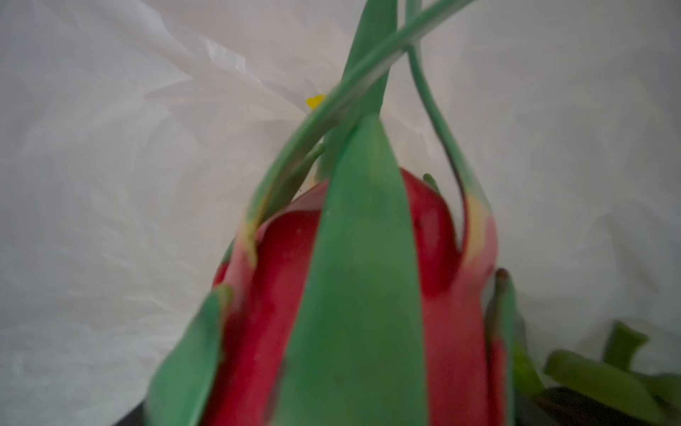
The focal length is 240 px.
**Looking at this photo, what's the depth of point (507, 228)?
1: 17.0 cm 2: 35.9 cm**
1

**Work out how far point (561, 268) is from the camera's viewpoint.
1: 15.6 cm 2: 29.4 cm 3: 55.5 cm**
1

**From the camera, how far is point (607, 128)?
1: 80.0 cm 2: 16.8 cm 3: 36.7 cm**
2

**What depth would a depth sensor at the camera report for point (608, 261)?
1: 15.0 cm 2: 28.9 cm 3: 7.8 cm 4: 4.0 cm**
1

**Looking at this photo, what's the depth of point (601, 165)?
1: 34.8 cm 2: 16.3 cm**
2

**What's the depth of point (524, 218) in this frame?
1: 8.7 cm 2: 16.9 cm**
2

**Please report the distance between the lens and point (598, 217).
1: 22.1 cm 2: 15.7 cm**
2

**From point (601, 165), how far is point (524, 218)?
1: 6.0 cm 2: 27.3 cm 3: 12.7 cm**
1

